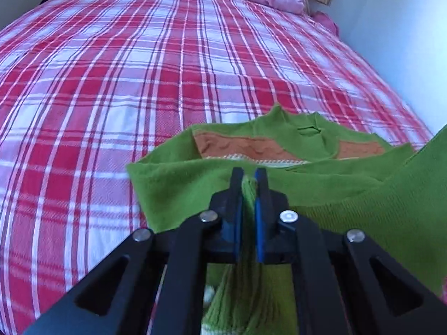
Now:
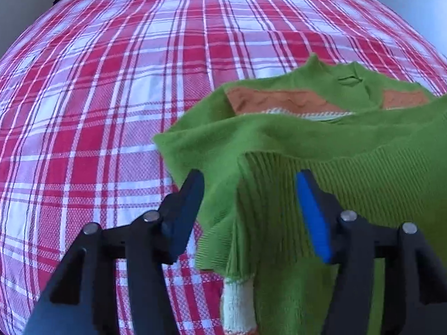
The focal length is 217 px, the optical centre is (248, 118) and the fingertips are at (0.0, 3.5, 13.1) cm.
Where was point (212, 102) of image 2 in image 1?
[180, 142]
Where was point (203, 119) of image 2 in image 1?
[171, 157]
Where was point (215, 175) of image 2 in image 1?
[179, 208]
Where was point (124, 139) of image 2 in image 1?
[98, 163]
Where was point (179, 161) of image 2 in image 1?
[149, 192]
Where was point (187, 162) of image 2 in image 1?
[155, 193]
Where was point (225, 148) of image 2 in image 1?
[190, 187]
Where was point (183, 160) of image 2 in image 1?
[152, 191]
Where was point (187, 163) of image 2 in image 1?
[155, 195]
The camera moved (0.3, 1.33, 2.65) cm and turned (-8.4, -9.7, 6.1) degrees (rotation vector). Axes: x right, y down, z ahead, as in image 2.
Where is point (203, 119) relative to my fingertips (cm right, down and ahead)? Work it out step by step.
In image 1: (171, 157)
Lens distortion: too large to triangulate
Depth ≈ 20.3 cm
Right of the camera = (x − centre x) × depth ÷ focal length = (203 − 248) × 20.3 ÷ 217 = -4.2 cm
Down from the camera = (y − centre y) × depth ÷ focal length = (119 − 118) × 20.3 ÷ 217 = 0.1 cm
Offset = (right, down, depth) − fingertips = (-4.2, 0.1, 20.3) − (0.0, 3.5, 13.1) = (-4.2, -3.4, 7.2) cm
Between the fingers? no
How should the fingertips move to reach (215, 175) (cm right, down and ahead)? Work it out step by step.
In image 1: (179, 208)
Lens distortion: too large to triangulate
Depth ≈ 16.7 cm
Right of the camera = (x − centre x) × depth ÷ focal length = (215 − 248) × 16.7 ÷ 217 = -2.5 cm
Down from the camera = (y − centre y) × depth ÷ focal length = (175 − 118) × 16.7 ÷ 217 = 4.4 cm
Offset = (right, down, depth) − fingertips = (-2.5, 4.4, 16.7) − (0.0, 3.5, 13.1) = (-2.5, 0.9, 3.6) cm
Between the fingers? no
